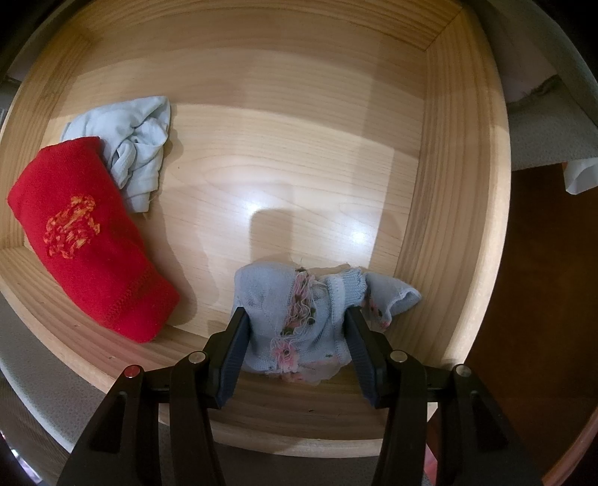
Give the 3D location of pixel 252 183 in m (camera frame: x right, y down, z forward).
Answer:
(-0.027, -0.041, 0.131)

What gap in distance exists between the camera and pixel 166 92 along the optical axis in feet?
0.39

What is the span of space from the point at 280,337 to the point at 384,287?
0.05 m

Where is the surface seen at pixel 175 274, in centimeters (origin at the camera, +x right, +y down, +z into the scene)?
(-8.1, 1.4, 13.8)

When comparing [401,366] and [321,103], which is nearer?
[401,366]

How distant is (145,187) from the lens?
0.12 metres

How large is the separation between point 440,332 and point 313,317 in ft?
0.19

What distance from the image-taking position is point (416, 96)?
0.415 ft

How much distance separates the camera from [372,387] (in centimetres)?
6.3

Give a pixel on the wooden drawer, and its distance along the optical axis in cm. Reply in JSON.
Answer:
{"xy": [299, 131], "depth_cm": 12.6}

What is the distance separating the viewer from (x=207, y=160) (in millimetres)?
128

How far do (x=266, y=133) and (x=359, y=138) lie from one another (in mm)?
58

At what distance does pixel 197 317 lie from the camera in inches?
5.60

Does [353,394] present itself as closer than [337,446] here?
No

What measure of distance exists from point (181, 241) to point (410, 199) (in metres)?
0.15

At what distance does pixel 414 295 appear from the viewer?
0.329ft

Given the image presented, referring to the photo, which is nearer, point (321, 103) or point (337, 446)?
point (337, 446)

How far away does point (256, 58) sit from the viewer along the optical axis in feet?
0.38
